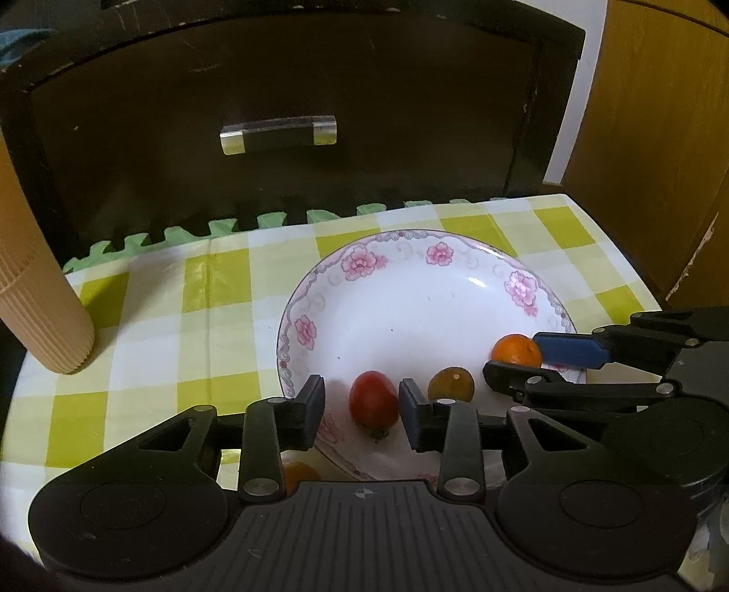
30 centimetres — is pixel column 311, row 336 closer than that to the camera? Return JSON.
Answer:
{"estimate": true}
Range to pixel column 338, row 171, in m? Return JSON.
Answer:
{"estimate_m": 0.283}
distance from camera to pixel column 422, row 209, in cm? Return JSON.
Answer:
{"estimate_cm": 30.6}
